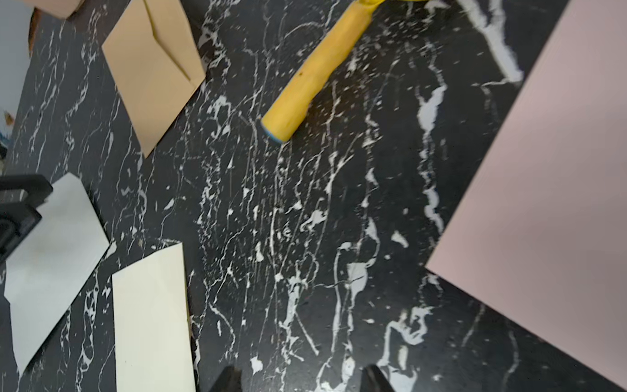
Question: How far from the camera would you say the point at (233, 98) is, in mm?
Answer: 288 millimetres

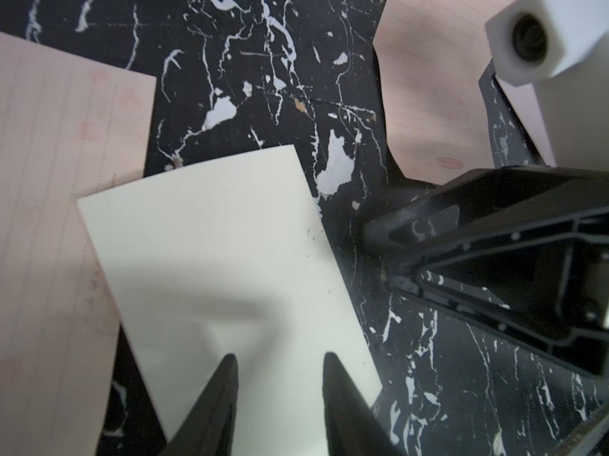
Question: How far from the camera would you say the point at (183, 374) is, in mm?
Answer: 103 millimetres

